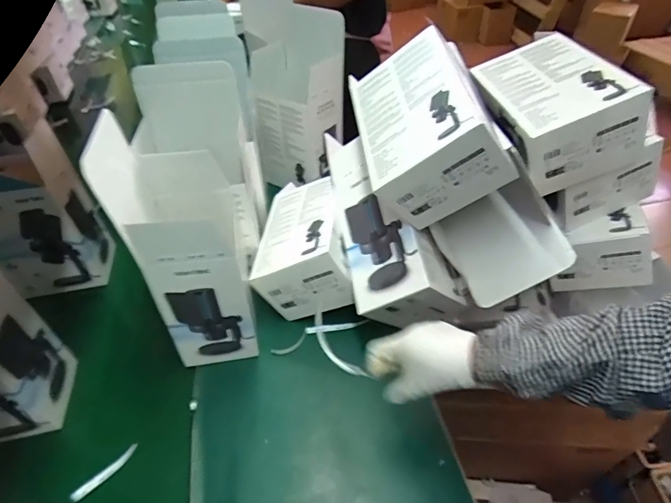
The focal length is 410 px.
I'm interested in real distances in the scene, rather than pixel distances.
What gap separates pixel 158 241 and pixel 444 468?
0.463m

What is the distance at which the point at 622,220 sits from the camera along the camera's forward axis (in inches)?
26.47

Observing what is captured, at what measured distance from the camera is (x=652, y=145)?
0.619 meters

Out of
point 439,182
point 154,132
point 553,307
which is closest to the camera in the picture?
point 439,182

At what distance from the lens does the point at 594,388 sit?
14.25 inches

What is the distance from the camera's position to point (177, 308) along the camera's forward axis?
1.819 feet

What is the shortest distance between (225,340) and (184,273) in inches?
6.15

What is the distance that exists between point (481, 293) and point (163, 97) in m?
0.565

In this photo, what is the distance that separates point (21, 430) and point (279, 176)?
663 mm

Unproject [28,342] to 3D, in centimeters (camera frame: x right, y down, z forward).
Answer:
(-42.6, 12.6, 56.3)

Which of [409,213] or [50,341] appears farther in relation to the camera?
[50,341]

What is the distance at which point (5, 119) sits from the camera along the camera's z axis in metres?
1.110

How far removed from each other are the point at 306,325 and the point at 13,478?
639 millimetres

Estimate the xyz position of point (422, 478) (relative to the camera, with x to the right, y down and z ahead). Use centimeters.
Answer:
(11.4, 29.9, 53.3)

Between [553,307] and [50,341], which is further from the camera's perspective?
[553,307]

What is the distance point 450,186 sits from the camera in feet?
1.715

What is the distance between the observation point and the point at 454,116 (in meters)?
0.473

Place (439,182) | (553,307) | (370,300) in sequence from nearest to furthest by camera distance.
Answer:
(439,182) → (370,300) → (553,307)

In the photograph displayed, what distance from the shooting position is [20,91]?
1.256m

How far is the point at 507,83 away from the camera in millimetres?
629

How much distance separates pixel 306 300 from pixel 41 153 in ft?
1.549

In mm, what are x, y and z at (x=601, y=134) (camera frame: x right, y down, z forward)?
(361, -159, 550)
